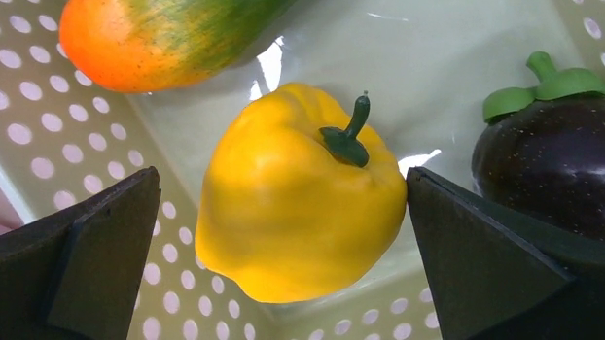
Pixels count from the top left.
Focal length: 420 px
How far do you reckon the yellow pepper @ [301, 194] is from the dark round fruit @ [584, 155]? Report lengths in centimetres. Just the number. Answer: 8.7
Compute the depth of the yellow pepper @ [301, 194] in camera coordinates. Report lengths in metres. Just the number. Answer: 0.130
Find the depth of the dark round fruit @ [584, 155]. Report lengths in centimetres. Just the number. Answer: 12.7
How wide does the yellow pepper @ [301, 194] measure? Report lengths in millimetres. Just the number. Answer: 70
